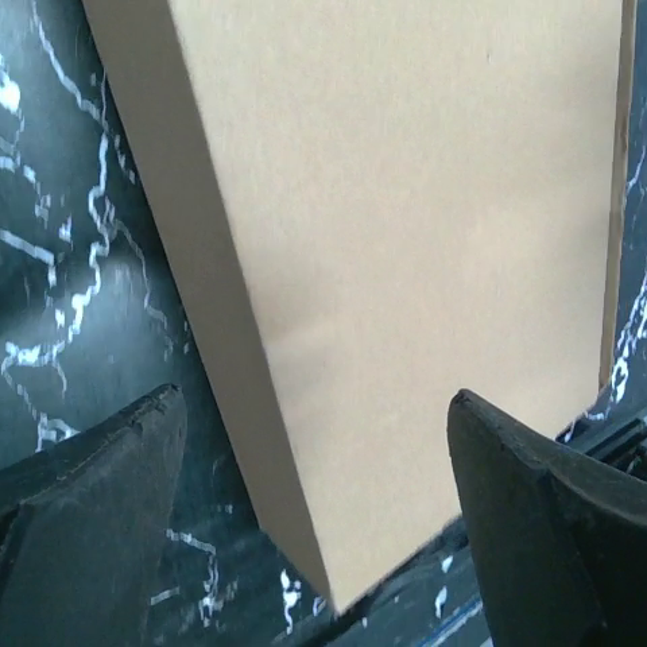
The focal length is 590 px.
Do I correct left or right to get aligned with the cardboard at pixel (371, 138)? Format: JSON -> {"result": "right"}
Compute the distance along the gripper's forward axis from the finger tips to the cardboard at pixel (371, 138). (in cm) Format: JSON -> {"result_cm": 7.5}
